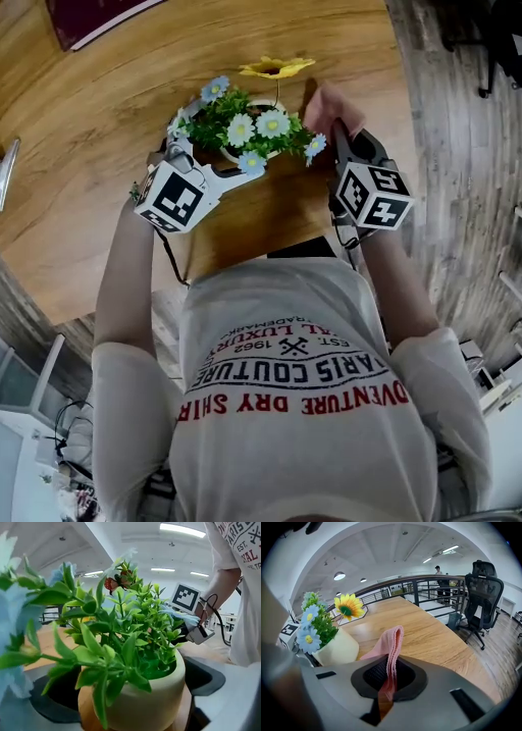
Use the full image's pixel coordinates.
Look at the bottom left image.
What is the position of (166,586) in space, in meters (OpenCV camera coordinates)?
(2.178, -2.359, 4.388)

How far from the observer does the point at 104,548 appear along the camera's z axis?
1285mm

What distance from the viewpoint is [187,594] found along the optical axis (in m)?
0.160

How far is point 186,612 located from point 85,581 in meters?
5.933

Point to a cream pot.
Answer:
(143, 698)

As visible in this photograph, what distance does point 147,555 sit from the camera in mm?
3075

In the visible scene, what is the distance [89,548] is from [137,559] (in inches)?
92.98

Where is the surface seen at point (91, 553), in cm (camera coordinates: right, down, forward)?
(-176.7, -311.5, 267.4)

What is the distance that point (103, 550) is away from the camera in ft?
4.326

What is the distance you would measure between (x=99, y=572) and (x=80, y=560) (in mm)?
1171

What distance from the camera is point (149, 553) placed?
290.0 cm

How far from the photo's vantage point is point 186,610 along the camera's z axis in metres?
0.160

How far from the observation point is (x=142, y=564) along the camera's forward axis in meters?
3.846

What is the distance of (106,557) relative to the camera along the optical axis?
161.4cm
